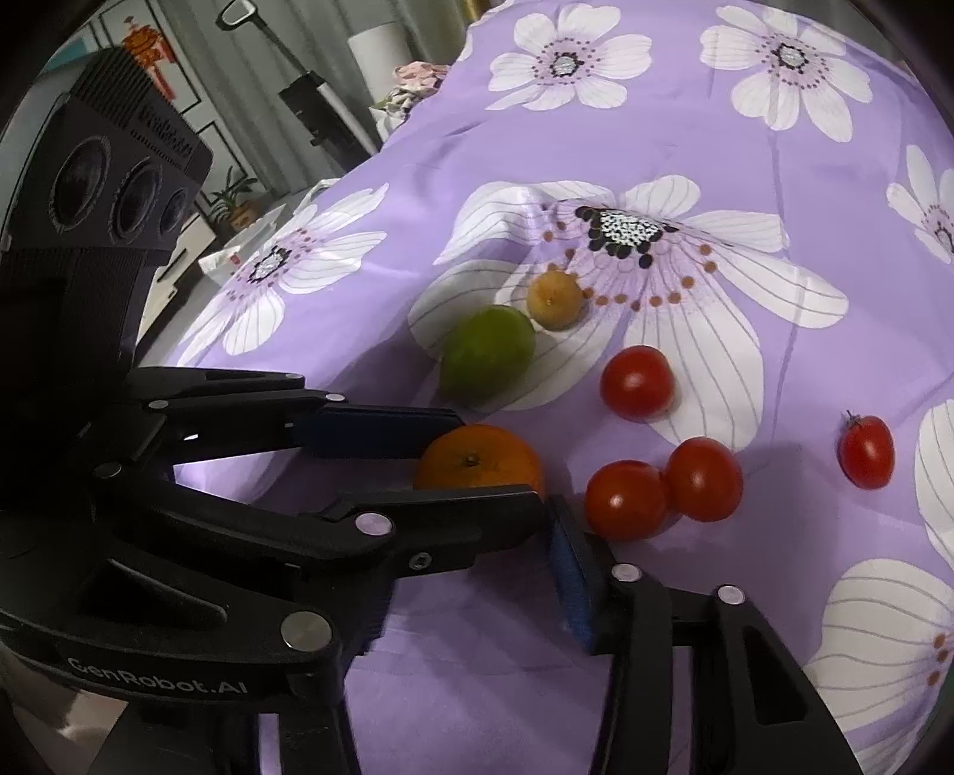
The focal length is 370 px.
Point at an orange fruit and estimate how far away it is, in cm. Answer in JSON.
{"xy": [471, 456], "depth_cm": 10.9}
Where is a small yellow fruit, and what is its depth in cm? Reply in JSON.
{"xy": [554, 300], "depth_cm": 15.6}
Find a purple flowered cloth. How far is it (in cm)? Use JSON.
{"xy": [740, 184], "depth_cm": 19.5}
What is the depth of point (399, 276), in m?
0.22
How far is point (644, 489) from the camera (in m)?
0.10
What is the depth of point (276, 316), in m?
0.24
